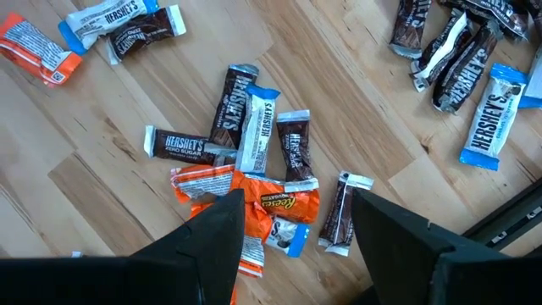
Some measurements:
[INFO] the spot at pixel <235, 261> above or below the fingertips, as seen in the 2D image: below
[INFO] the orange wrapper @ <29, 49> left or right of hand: left
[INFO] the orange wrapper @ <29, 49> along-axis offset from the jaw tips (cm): 17.3
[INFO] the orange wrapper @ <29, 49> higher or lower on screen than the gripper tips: higher
